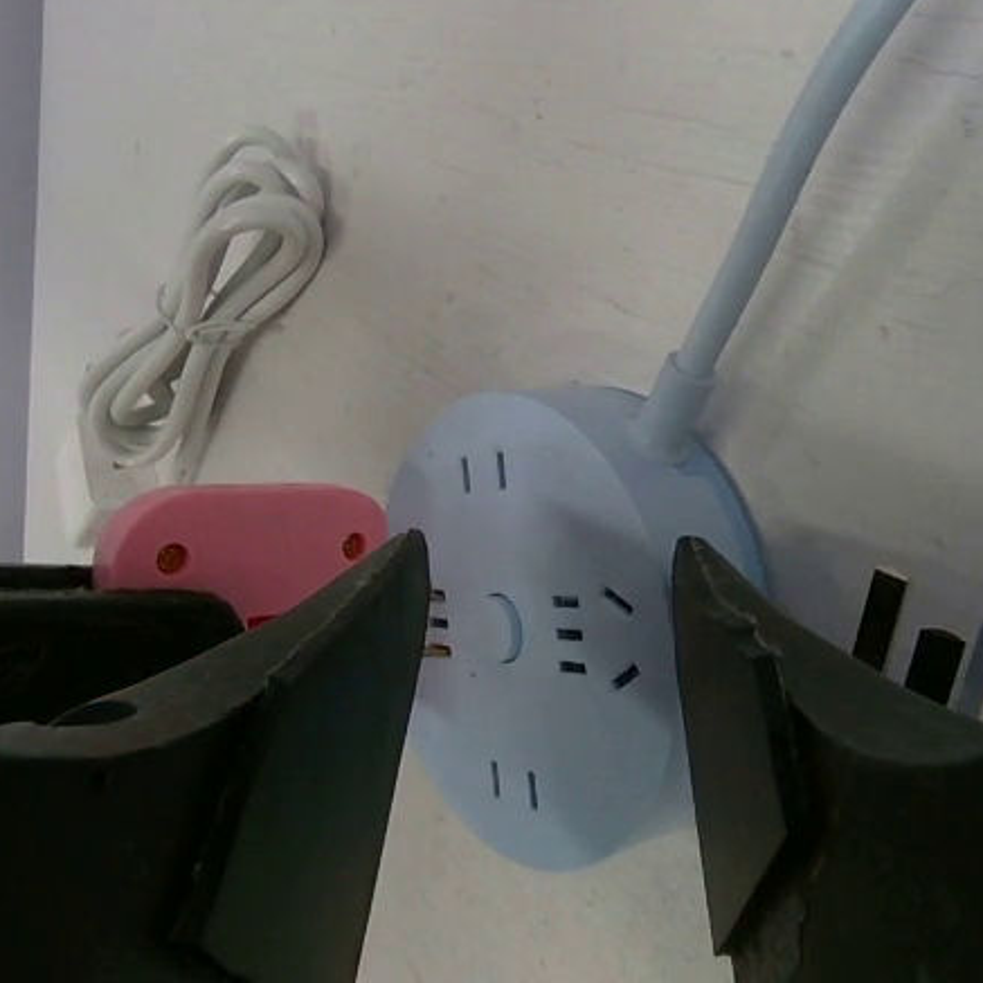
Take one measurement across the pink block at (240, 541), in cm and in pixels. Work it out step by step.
Physical span ≈ 2.5 cm
Edges: (240, 487), (240, 617)
Apparent span = 617 − 487 = 130 px
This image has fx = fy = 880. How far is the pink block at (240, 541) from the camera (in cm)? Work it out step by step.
Depth = focal length × physical span ÷ apparent span = 880 × 2.5 ÷ 130 = 16.9 cm
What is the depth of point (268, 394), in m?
0.33
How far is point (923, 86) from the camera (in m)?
0.14
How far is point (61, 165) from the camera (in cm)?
54.8
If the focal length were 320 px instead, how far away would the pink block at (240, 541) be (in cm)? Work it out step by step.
Depth = focal length × physical span ÷ apparent span = 320 × 2.5 ÷ 130 = 6.2 cm
